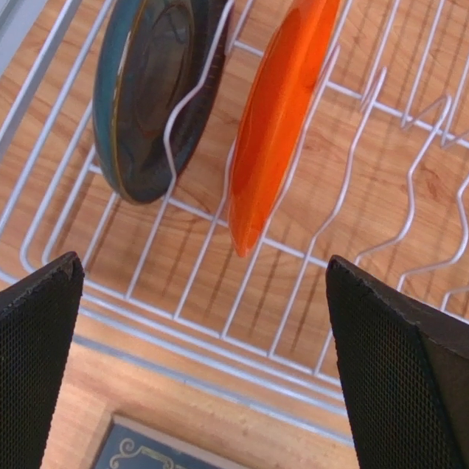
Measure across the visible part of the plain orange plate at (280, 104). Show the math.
True span ≈ 2.4 cm
Edge pixels: (250, 90), (309, 111)
Span in pixels = √((309 - 250)² + (111 - 90)²) = 63 px
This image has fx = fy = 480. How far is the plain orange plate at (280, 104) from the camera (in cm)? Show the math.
Depth = focal length × true span / span in pixels = 480 × 2.4 / 63 = 18.3 cm
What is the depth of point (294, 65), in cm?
16.9
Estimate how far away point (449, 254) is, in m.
0.326
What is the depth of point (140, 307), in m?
0.293
